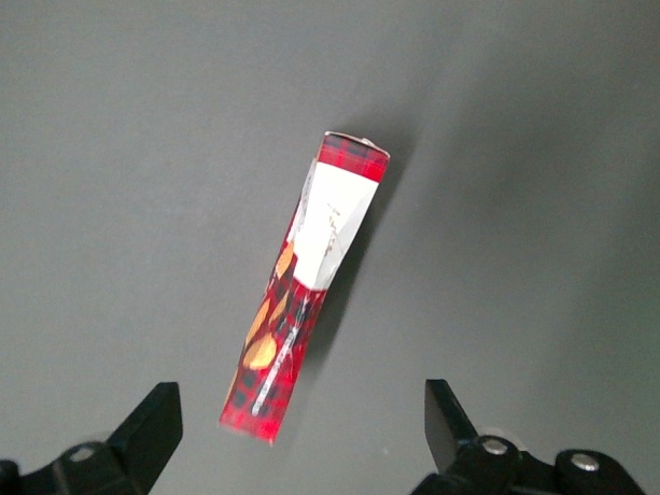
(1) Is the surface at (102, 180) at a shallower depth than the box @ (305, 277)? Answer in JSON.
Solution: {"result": false}
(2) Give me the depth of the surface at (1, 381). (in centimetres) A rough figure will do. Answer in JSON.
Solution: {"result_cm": 38}
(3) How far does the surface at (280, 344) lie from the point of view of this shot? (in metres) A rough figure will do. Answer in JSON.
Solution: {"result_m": 0.26}
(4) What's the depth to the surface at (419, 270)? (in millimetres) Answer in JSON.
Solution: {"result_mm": 363}
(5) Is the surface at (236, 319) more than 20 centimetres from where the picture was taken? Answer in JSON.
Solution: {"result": true}
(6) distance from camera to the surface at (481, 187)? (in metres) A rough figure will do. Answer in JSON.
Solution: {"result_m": 0.35}
